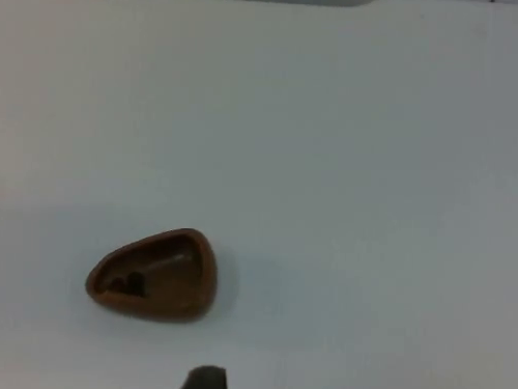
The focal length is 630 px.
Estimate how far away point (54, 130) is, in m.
0.601
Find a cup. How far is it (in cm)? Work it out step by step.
Pixel: (153, 274)
Edges: (88, 275), (217, 275)
Size in the image = 217 - 88 = 129 px
True size ≈ 9.5 cm
Depth = focal length · true size / size in the image = 630 · 9.5 / 129 = 46.4 cm
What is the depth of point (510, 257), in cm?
47.6
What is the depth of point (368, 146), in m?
0.563
